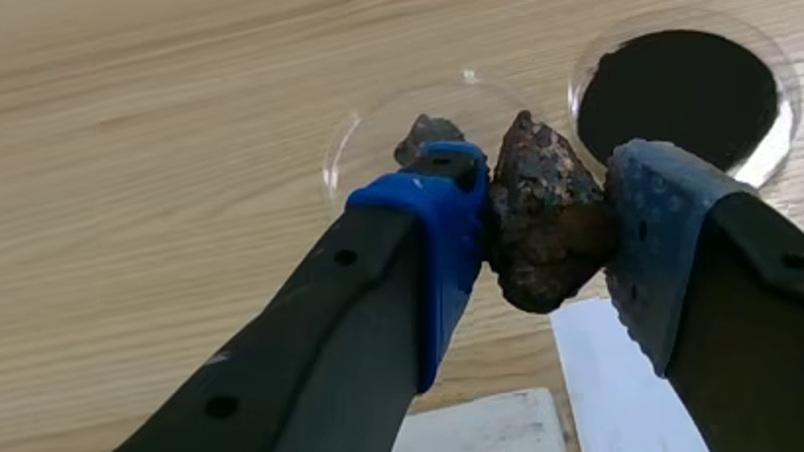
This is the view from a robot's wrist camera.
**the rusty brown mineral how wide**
I'd put it at 0.023 metres.

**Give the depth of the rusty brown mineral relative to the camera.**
That's 0.137 metres.

